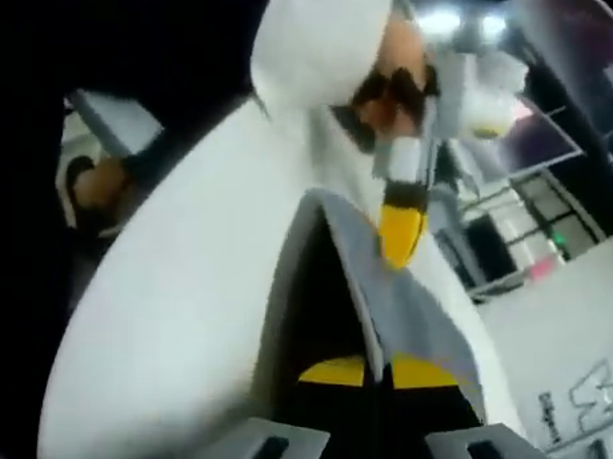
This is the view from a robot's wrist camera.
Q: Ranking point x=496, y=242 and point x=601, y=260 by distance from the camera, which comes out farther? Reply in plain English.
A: Point x=496, y=242 is more distant.
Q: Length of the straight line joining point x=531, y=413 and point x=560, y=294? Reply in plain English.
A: 3.9 feet or so.
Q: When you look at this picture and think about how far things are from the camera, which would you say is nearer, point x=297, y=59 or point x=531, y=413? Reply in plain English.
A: The closer one is point x=297, y=59.
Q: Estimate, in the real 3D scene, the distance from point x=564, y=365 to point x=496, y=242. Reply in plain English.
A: I get 6.3 feet.
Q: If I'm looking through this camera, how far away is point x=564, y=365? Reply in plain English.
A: 4.9 feet.
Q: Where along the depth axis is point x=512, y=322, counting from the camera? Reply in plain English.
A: It's 6.8 feet away.
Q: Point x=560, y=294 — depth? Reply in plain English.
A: About 6.0 feet.
